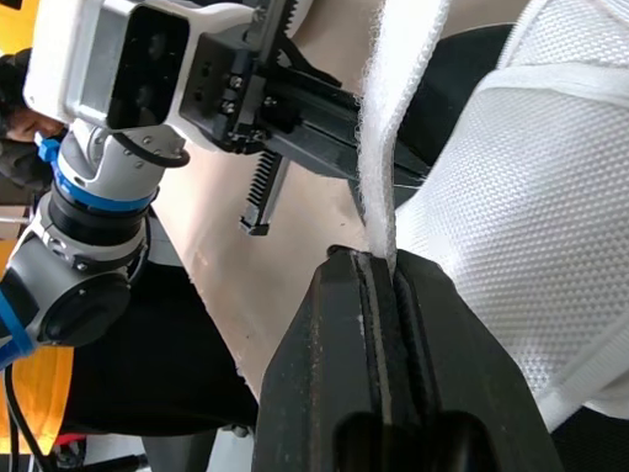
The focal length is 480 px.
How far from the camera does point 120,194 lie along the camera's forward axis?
27.5 cm

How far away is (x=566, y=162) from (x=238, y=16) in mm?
134

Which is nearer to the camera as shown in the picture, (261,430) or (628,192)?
(261,430)

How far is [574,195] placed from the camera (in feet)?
0.372

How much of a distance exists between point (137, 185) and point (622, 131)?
0.789 feet

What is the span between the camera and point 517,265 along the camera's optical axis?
0.399ft

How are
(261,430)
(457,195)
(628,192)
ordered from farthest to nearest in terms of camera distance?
(457,195) → (628,192) → (261,430)

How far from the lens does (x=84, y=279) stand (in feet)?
1.012

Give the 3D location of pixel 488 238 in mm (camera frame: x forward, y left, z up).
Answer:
(130, -47, -1)

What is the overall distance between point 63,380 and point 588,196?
2.366ft

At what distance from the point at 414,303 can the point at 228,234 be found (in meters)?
0.318

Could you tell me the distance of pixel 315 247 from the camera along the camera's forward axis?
0.286 m

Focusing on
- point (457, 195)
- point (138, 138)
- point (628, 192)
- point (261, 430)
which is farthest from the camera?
point (138, 138)

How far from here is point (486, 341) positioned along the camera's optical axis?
0.067 metres

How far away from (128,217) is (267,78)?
0.527 feet

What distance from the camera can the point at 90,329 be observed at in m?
0.327

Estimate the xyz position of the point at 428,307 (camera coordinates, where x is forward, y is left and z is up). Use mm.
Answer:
(70, -16, -10)

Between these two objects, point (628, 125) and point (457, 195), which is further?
point (457, 195)

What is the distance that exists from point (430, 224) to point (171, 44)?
10.5 cm

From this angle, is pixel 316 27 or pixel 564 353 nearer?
pixel 564 353

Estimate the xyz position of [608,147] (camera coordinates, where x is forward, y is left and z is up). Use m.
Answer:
(0.109, -0.069, 0.021)

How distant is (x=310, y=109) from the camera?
16.6 centimetres

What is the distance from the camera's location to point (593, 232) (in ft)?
0.356
